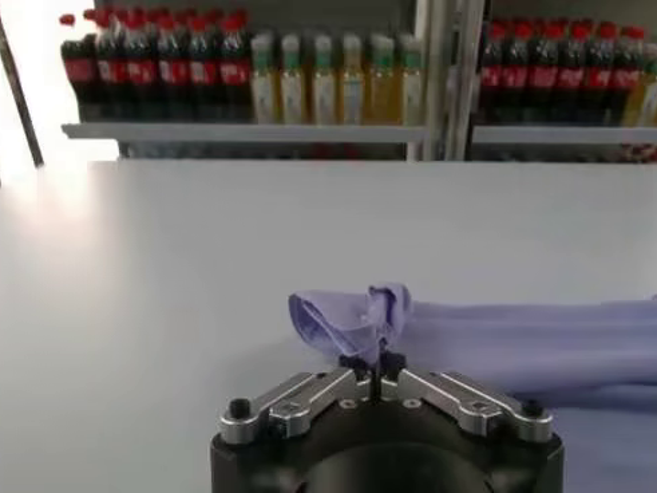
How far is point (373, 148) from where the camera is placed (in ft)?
4.358

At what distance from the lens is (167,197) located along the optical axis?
1.593 feet

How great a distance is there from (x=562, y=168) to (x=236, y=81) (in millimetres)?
758

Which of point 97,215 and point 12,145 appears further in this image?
point 12,145

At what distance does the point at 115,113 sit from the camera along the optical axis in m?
1.080

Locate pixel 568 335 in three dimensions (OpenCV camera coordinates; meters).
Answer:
(0.152, 0.056, 0.272)

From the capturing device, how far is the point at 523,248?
391 mm

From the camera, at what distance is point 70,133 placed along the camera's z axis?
1085 mm

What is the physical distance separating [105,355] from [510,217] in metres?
0.381

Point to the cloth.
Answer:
[351,319]

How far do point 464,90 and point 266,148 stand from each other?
0.618m

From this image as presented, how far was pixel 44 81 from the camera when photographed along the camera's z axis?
161.0 cm

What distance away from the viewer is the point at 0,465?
20.6 cm

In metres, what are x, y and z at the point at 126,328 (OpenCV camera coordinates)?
(-0.132, 0.054, 0.292)

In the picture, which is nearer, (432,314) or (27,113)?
(432,314)

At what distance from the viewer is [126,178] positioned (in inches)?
20.93

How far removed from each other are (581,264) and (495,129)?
808 millimetres

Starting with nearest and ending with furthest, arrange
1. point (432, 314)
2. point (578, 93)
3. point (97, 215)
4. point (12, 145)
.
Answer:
point (432, 314), point (97, 215), point (578, 93), point (12, 145)
